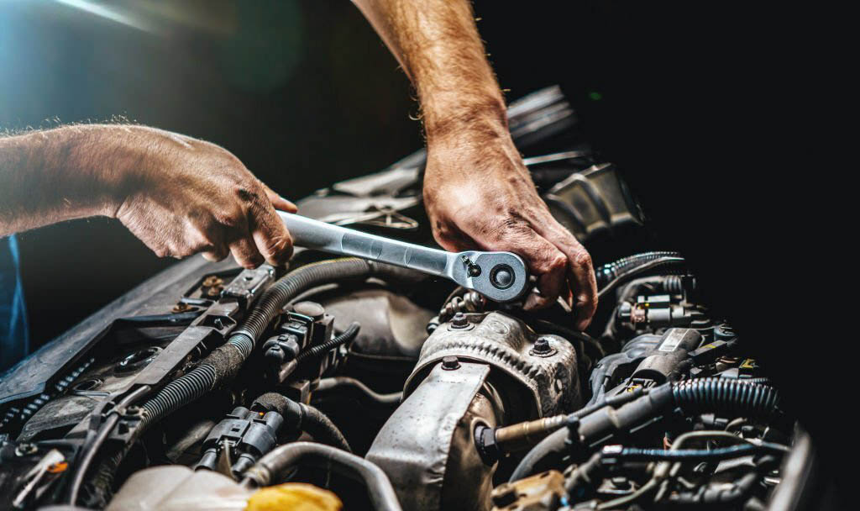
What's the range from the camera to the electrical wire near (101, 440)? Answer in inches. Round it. around 18in
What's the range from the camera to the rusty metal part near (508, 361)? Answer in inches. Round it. around 22in
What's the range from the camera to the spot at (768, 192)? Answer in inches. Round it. around 16in
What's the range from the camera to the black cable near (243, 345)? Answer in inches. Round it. around 24in
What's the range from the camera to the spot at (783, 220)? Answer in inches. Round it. around 16in
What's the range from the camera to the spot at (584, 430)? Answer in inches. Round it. around 19in
